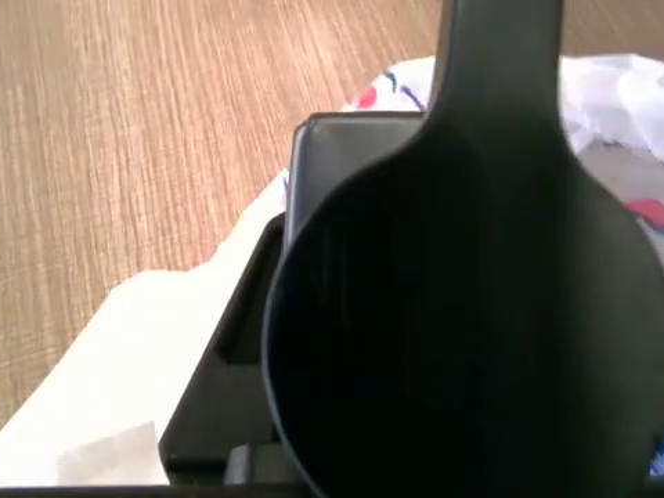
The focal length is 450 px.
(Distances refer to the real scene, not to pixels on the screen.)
1. So how far is point [201, 231] from point [657, 220]? Don't use digits.
twenty-one centimetres
2. Quick one: depth of point [201, 231]? Don't use digits.
twenty-two centimetres
3. distance from camera to point [150, 213]? Don't use digits.
twenty-two centimetres
